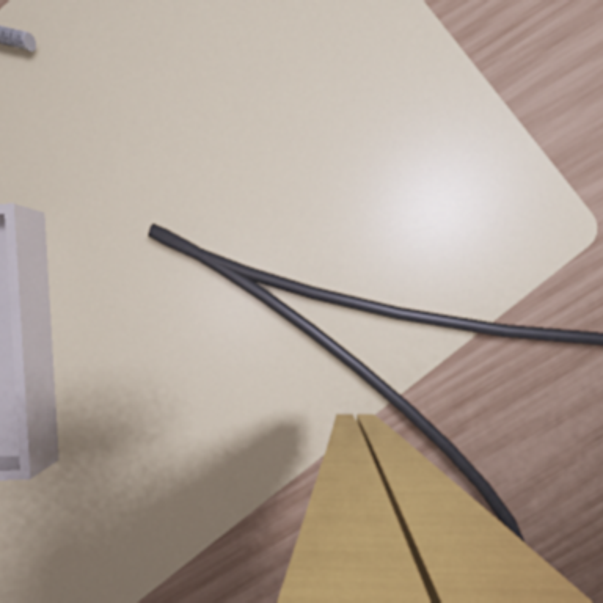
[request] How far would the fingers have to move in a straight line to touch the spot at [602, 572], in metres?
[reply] Approximately 0.171m.
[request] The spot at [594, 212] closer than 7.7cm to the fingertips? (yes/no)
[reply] no
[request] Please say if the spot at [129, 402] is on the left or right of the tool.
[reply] Left.
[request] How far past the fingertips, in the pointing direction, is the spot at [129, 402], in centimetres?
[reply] Something like 5.3cm.
